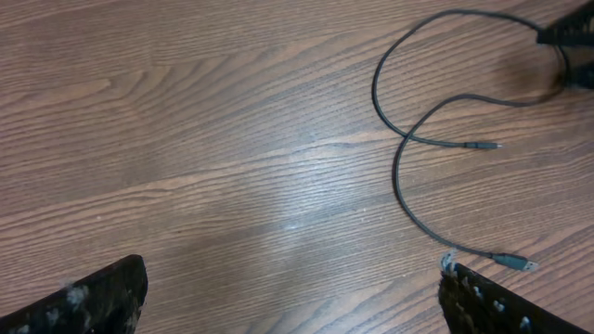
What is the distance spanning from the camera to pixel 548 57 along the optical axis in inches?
14.65

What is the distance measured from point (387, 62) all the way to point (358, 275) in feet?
0.80

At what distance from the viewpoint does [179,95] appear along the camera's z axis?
329 millimetres

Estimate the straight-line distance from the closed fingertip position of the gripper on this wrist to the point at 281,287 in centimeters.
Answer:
23.0

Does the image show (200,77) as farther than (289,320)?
Yes

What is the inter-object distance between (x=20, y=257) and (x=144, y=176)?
13.7 cm

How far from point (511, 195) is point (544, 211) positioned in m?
0.04

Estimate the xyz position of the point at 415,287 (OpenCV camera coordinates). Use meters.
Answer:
(0.124, 0.126, 0.317)

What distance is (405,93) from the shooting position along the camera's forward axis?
13.77 inches

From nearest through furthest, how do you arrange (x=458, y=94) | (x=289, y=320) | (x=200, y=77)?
(x=289, y=320) → (x=200, y=77) → (x=458, y=94)

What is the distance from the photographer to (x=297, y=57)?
0.35 metres

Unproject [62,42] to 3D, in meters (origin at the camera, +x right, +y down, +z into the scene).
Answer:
(-0.258, -0.138, 0.328)

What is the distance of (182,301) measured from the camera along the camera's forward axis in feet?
0.98

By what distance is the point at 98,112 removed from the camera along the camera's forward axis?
319mm

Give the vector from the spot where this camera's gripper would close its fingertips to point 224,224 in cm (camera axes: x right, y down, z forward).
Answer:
(-7.5, 2.5, 21.7)

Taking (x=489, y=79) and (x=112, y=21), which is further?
(x=489, y=79)

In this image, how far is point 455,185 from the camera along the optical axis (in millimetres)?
338

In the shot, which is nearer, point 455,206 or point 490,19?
point 455,206

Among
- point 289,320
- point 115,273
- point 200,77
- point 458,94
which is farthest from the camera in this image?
point 458,94

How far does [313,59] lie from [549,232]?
0.33 m

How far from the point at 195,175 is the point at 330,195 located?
14.5cm

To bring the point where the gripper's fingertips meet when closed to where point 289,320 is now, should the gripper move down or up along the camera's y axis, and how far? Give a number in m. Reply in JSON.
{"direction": "down", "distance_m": 0.120}

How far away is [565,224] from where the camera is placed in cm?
34.1

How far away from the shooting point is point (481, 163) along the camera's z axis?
34.4 centimetres

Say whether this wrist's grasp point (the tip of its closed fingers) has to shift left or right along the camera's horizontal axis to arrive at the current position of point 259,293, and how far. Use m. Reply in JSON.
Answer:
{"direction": "left", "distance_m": 0.038}

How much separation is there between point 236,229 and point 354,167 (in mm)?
142

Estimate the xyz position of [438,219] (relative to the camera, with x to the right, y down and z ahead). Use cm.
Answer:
(15.4, 5.7, 33.0)
